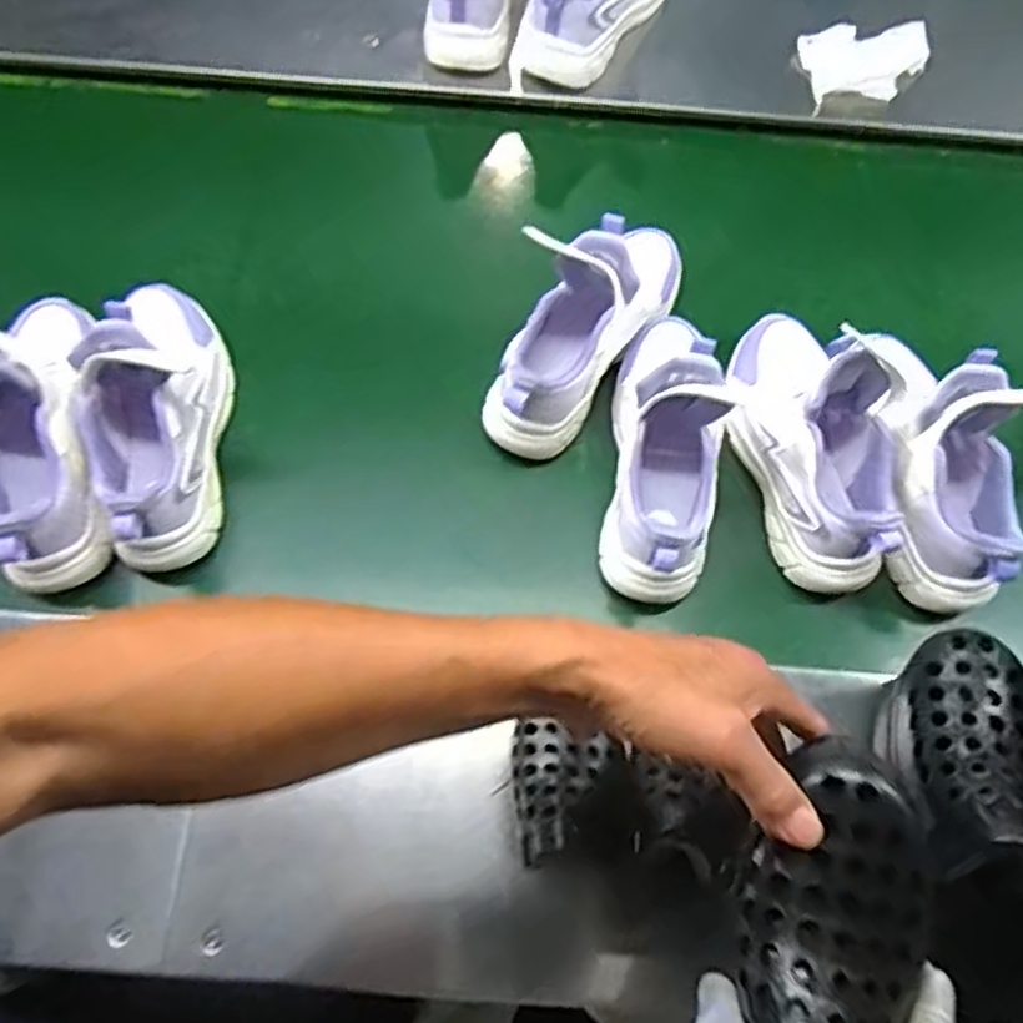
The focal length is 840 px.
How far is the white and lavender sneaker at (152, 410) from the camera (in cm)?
65.7
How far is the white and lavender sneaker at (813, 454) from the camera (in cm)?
66.9
